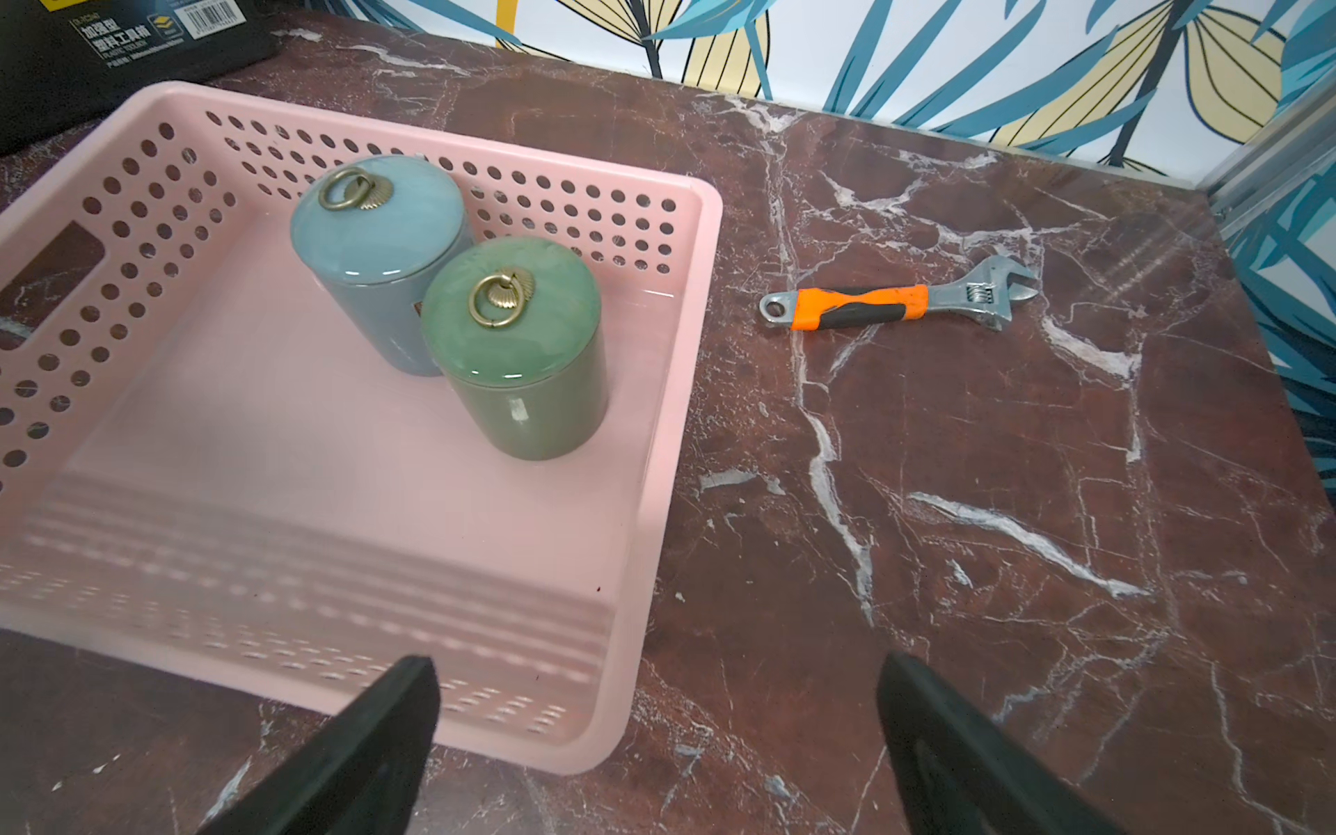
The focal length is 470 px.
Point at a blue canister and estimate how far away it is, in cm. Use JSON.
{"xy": [377, 238], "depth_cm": 21.7}
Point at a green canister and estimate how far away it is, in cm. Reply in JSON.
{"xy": [513, 325], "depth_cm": 19.8}
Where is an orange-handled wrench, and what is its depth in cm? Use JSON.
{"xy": [895, 300], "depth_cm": 31.8}
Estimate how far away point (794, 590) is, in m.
0.248
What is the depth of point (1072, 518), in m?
0.273
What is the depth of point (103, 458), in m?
0.260
